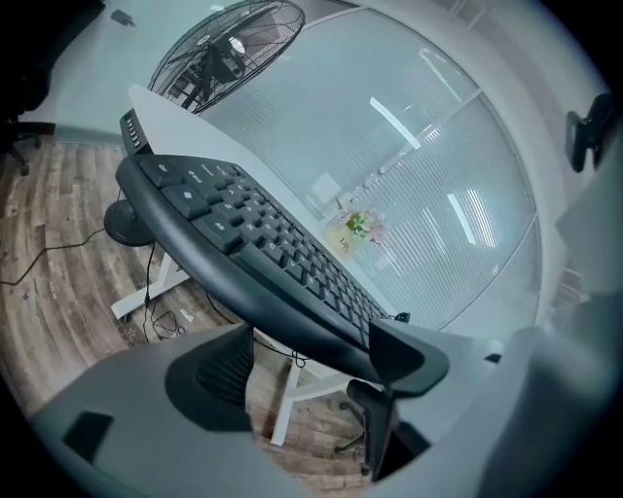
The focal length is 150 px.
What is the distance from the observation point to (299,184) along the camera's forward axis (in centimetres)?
64.9

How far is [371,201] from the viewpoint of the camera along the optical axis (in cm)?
62.3

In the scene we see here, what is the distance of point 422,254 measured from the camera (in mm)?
645

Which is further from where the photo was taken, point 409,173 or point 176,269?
point 176,269

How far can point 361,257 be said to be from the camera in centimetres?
69.4

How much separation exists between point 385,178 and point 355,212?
376 millimetres

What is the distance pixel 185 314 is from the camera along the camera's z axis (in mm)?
596

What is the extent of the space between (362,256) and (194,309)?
0.944m

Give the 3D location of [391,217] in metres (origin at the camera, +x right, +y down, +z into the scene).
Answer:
(0.375, -0.158, 0.627)

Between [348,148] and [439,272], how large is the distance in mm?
800

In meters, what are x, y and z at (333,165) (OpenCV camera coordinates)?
(0.100, -0.388, 0.608)

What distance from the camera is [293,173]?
2.096 ft

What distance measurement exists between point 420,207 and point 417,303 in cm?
53.5

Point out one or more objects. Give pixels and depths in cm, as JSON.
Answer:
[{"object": "pale card", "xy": [341, 240], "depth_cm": 42.6}]

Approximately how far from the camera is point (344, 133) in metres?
0.560

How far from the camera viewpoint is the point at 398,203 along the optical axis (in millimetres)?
607
